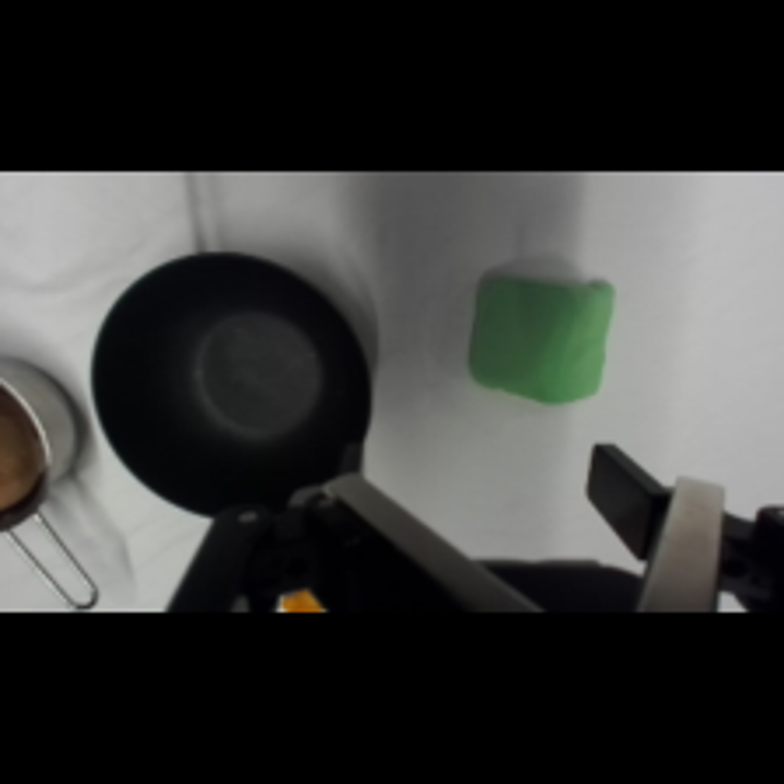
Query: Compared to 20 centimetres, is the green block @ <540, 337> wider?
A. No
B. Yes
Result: A
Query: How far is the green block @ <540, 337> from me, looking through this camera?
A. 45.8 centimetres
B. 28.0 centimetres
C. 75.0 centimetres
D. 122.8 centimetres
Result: B
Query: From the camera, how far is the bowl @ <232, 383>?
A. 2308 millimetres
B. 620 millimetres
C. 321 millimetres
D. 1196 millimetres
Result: C
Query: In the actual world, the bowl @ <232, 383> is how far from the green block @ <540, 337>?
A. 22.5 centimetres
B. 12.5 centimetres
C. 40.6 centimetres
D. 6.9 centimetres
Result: A
